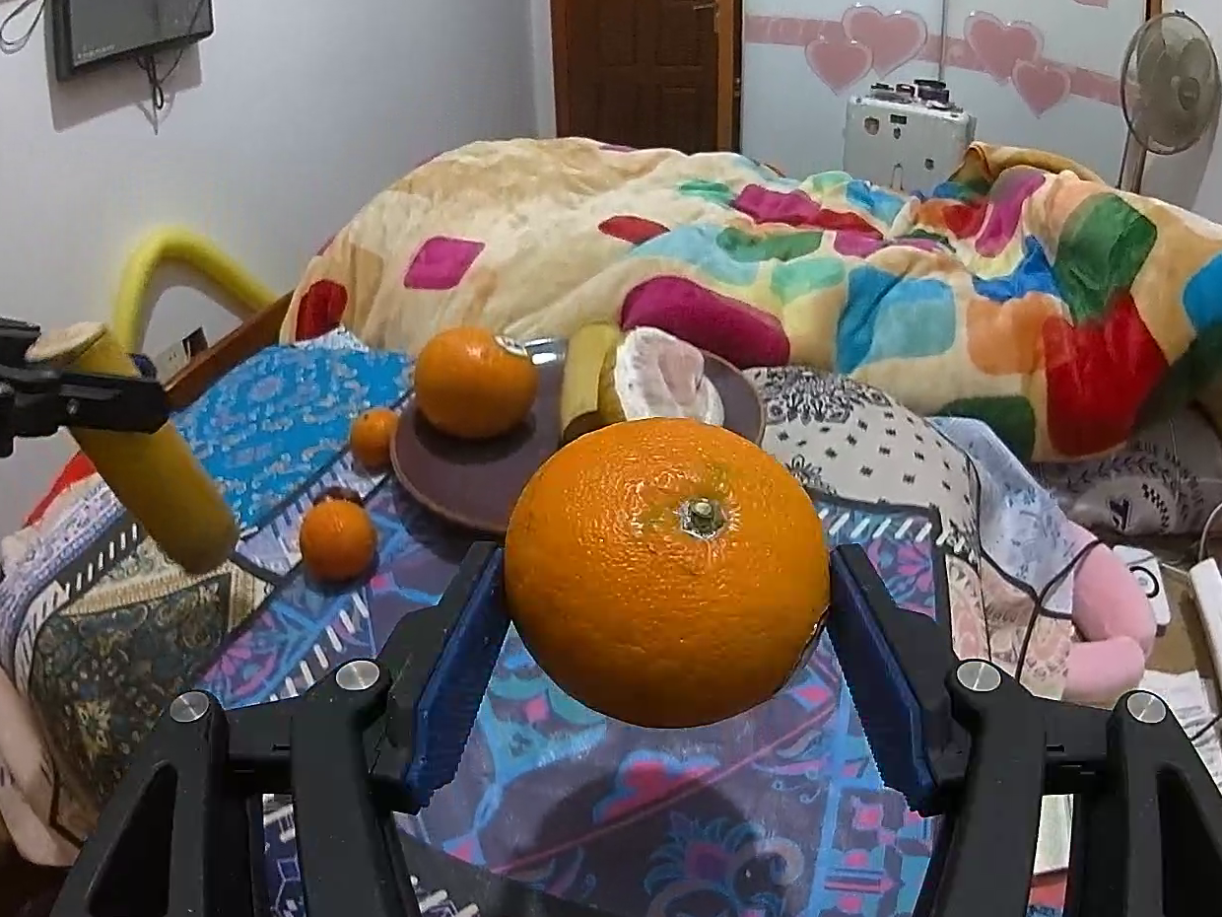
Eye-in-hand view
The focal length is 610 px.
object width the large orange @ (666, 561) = 5.7 cm
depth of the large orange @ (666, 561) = 9.5 cm
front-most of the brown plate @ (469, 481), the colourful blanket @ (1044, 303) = The brown plate
